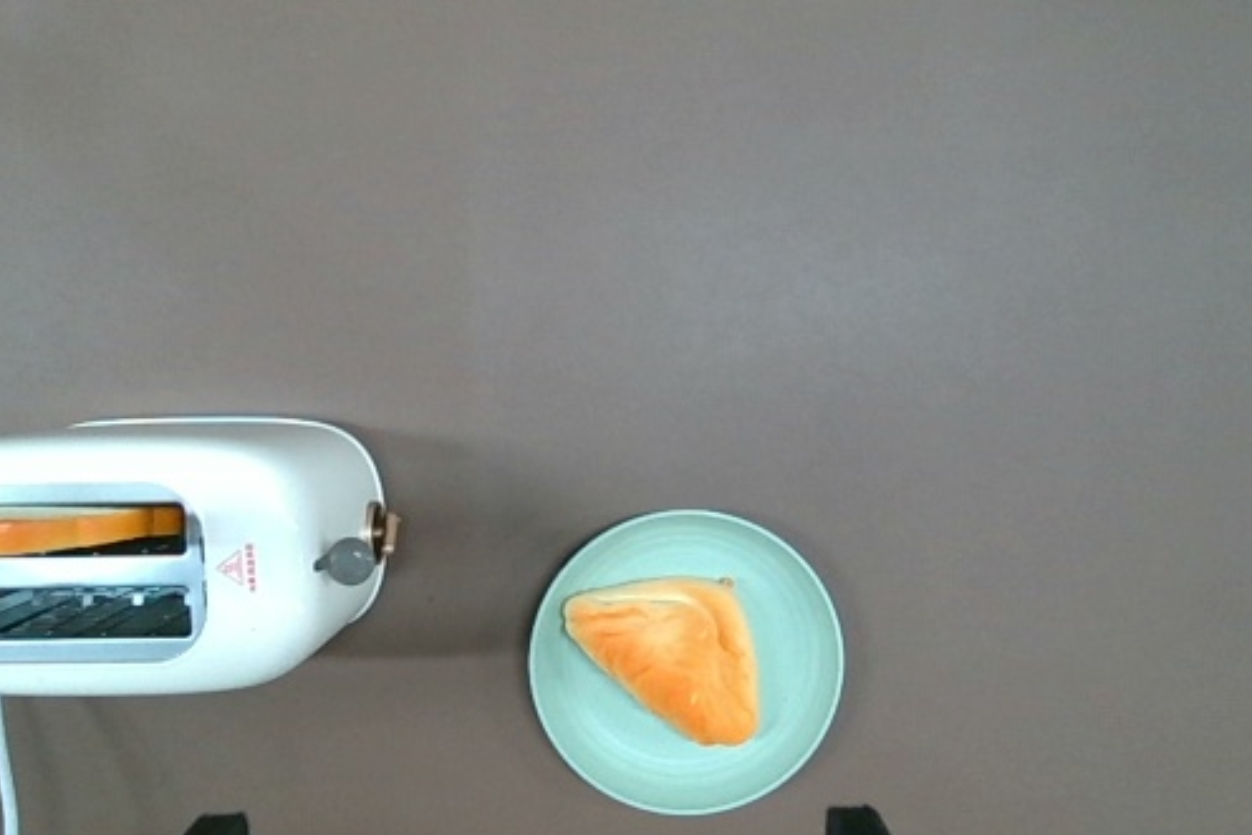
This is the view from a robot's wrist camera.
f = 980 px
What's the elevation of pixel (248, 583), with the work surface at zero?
~0.164 m

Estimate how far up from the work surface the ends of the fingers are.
~0.480 m

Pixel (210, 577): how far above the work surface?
~0.163 m

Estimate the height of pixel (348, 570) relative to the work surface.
~0.142 m

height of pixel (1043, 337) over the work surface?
~0.000 m

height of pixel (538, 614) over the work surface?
~0.022 m

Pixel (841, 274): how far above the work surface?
~0.000 m

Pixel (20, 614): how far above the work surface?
~0.126 m

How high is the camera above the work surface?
~0.630 m

